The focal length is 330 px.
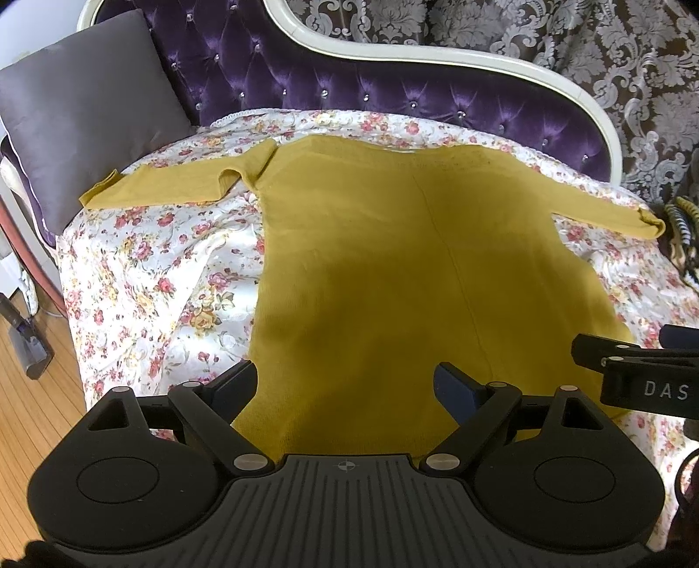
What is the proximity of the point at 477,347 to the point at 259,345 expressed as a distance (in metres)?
0.186

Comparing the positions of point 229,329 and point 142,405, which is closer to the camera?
point 142,405

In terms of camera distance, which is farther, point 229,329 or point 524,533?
point 229,329

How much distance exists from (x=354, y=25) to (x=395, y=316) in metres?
0.652

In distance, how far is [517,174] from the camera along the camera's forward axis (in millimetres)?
465

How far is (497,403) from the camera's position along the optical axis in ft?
0.275

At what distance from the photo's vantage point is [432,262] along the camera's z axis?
33.1cm

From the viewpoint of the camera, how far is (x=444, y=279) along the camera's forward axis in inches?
12.41

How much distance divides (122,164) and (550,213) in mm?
718

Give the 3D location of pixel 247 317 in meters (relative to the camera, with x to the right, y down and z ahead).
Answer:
(-0.089, 0.023, 0.285)

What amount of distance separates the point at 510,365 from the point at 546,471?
0.221 metres

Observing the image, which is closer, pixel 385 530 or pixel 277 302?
pixel 385 530

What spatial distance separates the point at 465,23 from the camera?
1.458 feet

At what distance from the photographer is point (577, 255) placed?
13.21 inches

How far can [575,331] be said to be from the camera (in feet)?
0.845

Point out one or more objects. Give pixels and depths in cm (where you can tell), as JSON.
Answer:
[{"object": "grey cushion", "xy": [83, 104]}, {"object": "floral sheet", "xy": [166, 279], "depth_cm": 33.3}, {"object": "mustard sweater", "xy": [393, 261], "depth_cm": 32.9}]

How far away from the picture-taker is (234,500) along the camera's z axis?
0.048 metres

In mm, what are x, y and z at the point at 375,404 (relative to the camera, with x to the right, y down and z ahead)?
(22, 82, 227)
